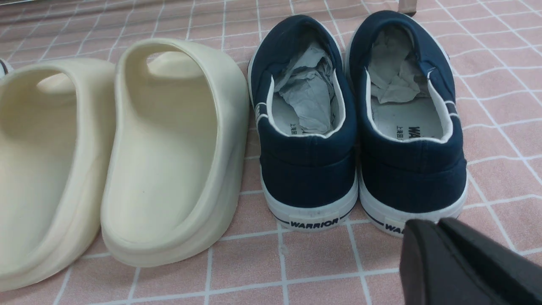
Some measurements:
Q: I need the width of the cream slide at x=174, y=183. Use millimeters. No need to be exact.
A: approximately 99 mm
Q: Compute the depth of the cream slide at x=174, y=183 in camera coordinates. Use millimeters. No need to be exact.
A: approximately 292 mm
